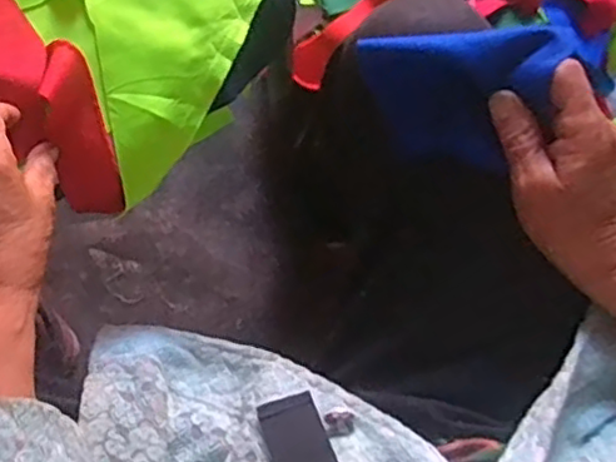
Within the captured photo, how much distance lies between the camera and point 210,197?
90.4 centimetres

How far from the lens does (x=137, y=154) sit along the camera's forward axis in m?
0.48

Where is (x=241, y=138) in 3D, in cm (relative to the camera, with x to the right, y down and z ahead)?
(-8.3, -11.3, 90.5)

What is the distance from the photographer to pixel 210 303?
90.2 cm

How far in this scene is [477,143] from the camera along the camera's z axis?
1.535 ft

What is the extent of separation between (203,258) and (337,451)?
0.51m

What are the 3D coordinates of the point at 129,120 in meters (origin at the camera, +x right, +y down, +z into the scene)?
(-0.117, -0.071, 0.474)

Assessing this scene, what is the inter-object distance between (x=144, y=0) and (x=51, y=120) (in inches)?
4.01

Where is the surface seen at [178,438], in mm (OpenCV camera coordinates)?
(-83, 127, 479)

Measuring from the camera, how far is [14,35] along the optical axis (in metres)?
0.45

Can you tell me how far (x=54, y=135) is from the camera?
46.0 centimetres

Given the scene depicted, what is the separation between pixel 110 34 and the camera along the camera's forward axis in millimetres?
469

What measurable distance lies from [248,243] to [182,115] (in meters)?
0.44

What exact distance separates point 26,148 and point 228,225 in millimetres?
464

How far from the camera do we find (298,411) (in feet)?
1.46

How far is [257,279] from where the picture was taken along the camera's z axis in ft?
3.03

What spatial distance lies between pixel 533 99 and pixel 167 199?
53.1 cm
